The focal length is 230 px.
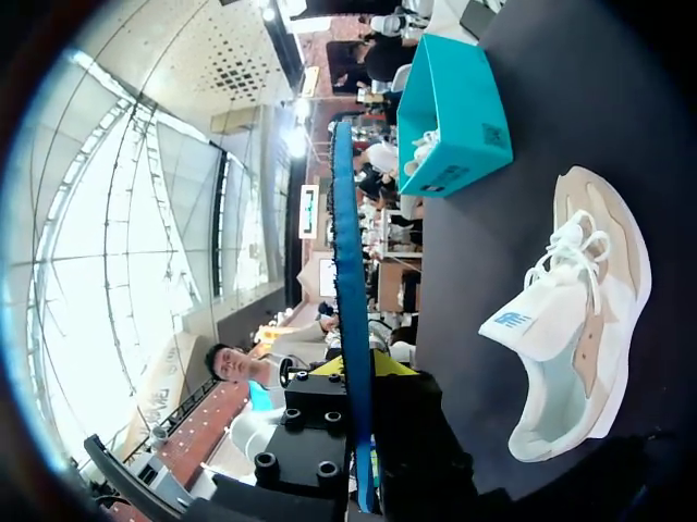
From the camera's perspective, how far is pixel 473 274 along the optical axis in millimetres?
471

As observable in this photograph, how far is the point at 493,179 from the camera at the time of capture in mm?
368

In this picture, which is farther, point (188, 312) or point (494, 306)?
point (188, 312)

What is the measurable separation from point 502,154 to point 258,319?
7.193 meters

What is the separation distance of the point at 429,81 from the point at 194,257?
5.941m

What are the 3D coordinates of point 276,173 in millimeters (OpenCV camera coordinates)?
(-2687, -2878, 6218)

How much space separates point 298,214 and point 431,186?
22.967 feet

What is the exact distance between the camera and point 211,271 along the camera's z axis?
16.577ft

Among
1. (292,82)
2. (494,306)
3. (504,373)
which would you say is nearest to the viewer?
(504,373)

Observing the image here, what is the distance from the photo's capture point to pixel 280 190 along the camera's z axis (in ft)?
21.819

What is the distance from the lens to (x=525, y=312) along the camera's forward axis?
120 mm

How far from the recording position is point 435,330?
27.90 inches

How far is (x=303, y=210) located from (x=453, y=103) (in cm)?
712.2

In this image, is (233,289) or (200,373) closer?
(200,373)

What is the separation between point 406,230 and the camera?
2.924 meters

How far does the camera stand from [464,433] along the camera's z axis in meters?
0.402

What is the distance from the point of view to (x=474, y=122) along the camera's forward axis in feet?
0.936

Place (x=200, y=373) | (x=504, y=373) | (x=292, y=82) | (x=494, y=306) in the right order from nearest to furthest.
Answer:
(x=504, y=373), (x=494, y=306), (x=200, y=373), (x=292, y=82)

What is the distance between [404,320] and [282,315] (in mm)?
5013

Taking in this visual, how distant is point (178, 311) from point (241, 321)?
2011mm

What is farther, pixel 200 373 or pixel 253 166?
pixel 253 166

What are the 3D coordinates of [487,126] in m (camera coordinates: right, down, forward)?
(0.204, -0.234, 0.287)

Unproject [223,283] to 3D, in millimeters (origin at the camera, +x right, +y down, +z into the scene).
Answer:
(-3835, 428, 5425)
